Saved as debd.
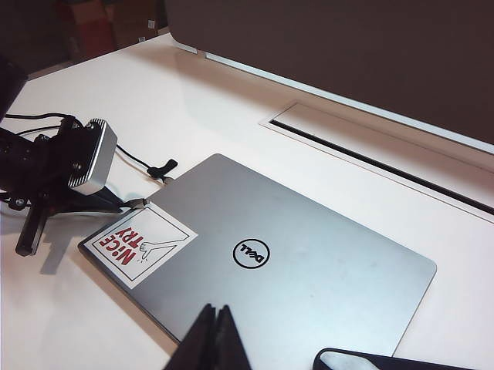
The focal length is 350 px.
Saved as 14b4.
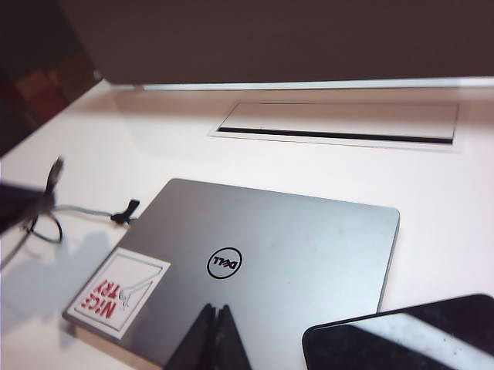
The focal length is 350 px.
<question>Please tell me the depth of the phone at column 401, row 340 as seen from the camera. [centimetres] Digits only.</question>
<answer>27.7</answer>
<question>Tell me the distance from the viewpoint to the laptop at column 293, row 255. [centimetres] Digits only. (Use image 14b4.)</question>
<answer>36.9</answer>
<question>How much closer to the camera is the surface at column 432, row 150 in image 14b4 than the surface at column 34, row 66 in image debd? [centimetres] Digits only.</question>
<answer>209.1</answer>
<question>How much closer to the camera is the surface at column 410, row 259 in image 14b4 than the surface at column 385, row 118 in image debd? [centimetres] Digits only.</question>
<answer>28.5</answer>
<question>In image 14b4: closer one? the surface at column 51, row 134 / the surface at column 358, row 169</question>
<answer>surface at column 358, row 169</answer>
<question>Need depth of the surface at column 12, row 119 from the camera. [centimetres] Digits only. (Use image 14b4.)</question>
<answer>258.9</answer>
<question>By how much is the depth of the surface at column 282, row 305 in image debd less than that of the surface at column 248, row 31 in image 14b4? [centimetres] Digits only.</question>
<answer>27.2</answer>
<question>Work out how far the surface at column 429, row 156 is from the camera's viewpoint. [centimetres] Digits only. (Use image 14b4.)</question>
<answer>44.7</answer>
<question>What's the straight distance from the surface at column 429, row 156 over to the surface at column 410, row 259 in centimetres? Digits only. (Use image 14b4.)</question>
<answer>16.1</answer>
